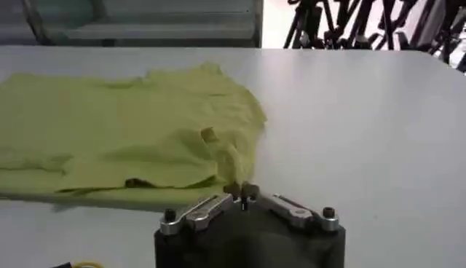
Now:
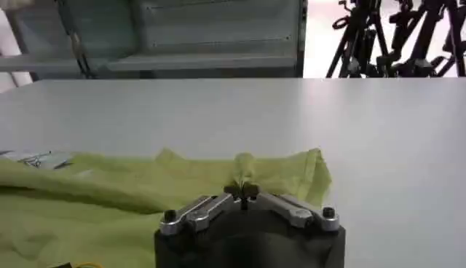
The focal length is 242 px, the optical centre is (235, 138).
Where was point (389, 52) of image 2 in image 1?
[335, 27]
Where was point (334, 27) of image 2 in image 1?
[289, 2]
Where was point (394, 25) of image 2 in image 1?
[338, 3]
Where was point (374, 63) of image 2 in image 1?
[322, 37]
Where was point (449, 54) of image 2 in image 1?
[383, 31]
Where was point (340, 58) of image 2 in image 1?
[295, 31]
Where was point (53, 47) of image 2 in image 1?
out of view
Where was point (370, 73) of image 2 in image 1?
[319, 46]
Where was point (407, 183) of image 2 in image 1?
[309, 117]
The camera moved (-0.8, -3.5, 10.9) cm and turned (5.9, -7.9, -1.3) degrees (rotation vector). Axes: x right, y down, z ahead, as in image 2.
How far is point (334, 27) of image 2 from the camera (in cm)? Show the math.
Match in image 1: (289, 2)
Lens distortion: small
With the camera's turn undone = (289, 2) rotated by (-5.9, 7.9, 1.3) degrees = (324, 30)
Shift in x = 324 - 334 = -10 px
Pixels from centre = 324 - 235 = 89 px
Depth = (focal length * move right - pixels from centre * move ahead) / shift = (242 * (-0.8) - 89 * 10.9) / (-10) = (-193.6 - 970.1) / (-10) = -1163.7 / (-10) = 116.4 cm
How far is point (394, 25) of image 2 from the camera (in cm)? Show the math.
Match in image 1: (338, 3)
Lens distortion: small
With the camera's turn undone = (338, 3) rotated by (-5.9, 7.9, 1.3) degrees = (376, 29)
Shift in x = 376 - 394 = -18 px
Pixels from centre = 376 - 235 = 141 px
Depth = (focal length * move right - pixels from centre * move ahead) / shift = (242 * (-0.8) - 141 * 10.9) / (-18) = (-193.6 - 1536.9) / (-18) = -1730.5 / (-18) = 96.1 cm
